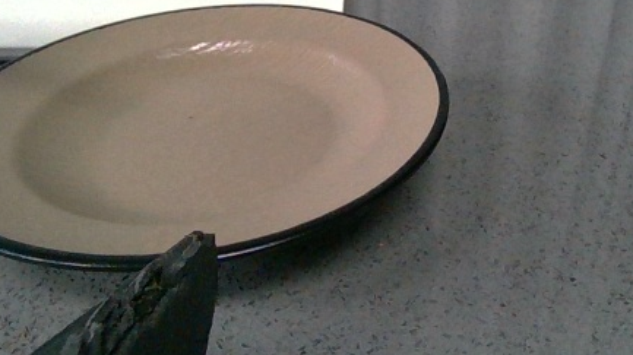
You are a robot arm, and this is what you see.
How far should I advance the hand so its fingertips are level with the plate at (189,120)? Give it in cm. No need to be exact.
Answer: 19 centimetres
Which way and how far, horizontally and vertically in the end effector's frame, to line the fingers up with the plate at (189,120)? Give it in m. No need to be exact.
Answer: 0.12 metres left, 0.09 metres down
